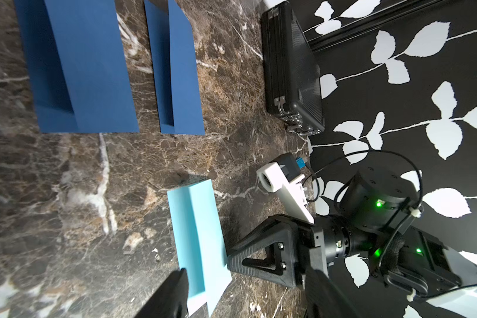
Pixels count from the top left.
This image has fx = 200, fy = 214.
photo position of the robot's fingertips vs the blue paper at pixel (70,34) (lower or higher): lower
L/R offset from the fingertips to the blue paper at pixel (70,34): left by 4.4 inches
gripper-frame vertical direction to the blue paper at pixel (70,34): up
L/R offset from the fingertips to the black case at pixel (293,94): right by 3.4 inches
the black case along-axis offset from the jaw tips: 13.0 inches
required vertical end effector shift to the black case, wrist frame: up by 1.3 inches
